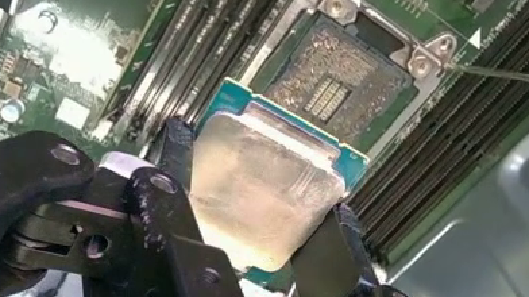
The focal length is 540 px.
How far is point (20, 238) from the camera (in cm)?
9.9
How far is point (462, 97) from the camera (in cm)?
23.7
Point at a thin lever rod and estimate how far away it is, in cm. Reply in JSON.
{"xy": [522, 76], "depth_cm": 23.1}
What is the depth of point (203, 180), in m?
0.142
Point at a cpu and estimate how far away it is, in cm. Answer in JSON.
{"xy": [265, 189], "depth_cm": 14.3}
